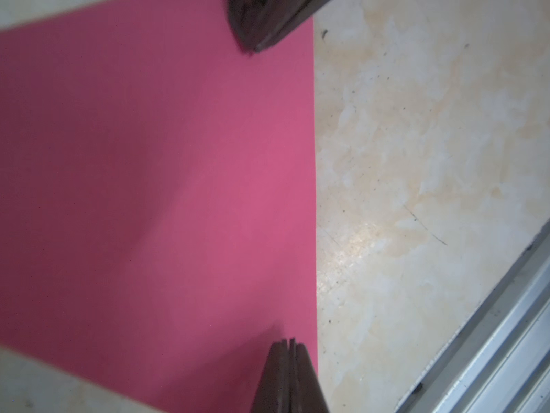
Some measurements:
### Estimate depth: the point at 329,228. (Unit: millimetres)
123

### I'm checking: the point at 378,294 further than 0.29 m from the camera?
nope

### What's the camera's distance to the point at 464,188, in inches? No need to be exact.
5

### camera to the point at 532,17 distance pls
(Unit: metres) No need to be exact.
0.14

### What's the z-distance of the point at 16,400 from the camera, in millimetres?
103

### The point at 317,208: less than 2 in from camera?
nope

